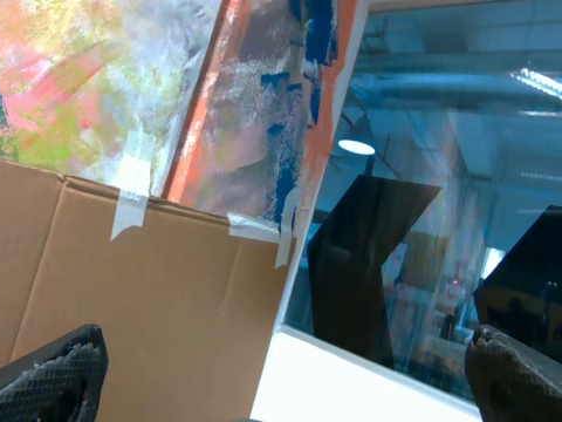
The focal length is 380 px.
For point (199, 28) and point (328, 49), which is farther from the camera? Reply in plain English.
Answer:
Point (328, 49), it's more distant.
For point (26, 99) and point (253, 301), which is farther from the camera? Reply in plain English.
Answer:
Point (253, 301), it's more distant.
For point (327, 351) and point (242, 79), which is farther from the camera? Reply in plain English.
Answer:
Point (327, 351), it's more distant.
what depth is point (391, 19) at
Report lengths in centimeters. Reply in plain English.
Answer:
I'd say 97.2 cm.
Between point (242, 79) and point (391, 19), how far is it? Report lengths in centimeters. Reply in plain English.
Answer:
Approximately 49.9 cm.
